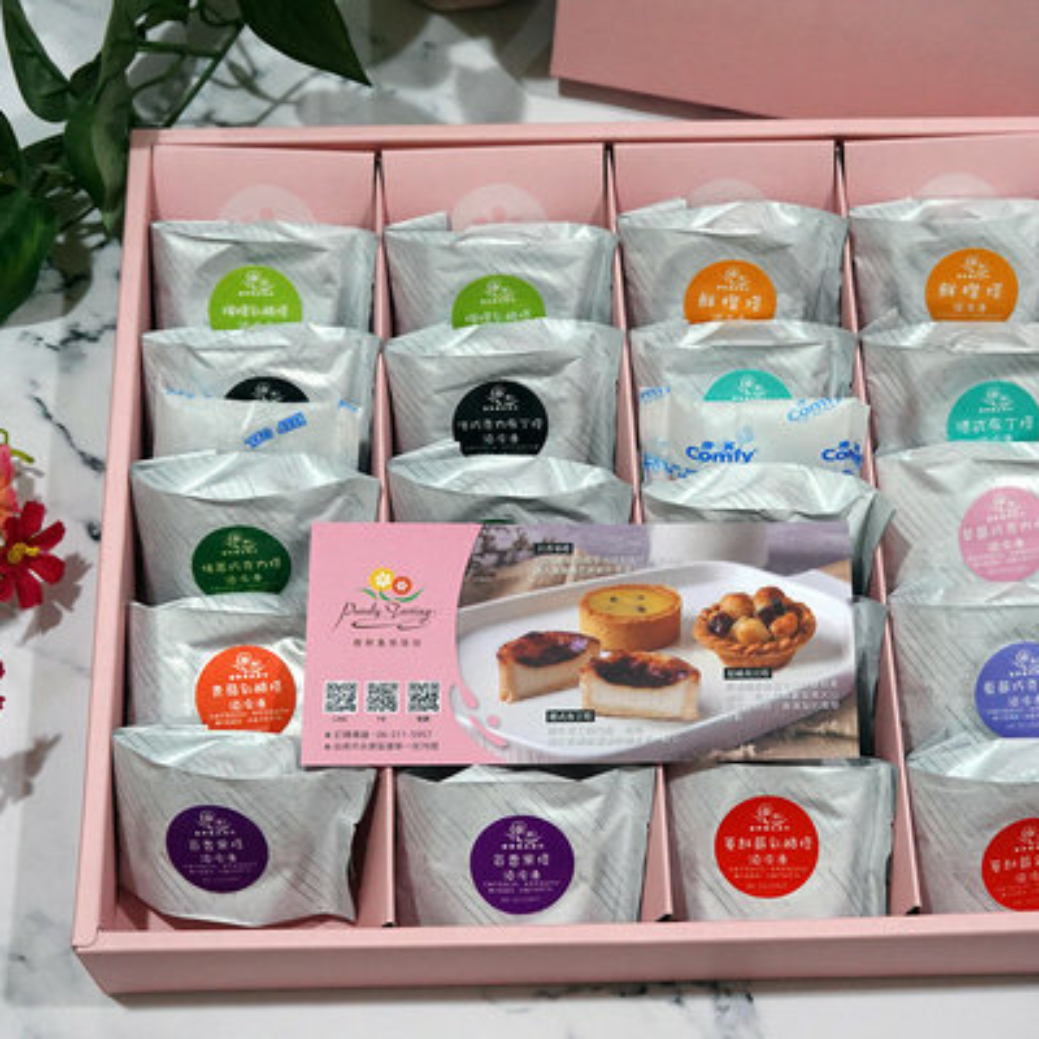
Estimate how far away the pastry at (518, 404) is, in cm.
101.7
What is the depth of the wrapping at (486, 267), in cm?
103.8
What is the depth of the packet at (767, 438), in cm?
100.2
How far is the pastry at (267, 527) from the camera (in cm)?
100.5
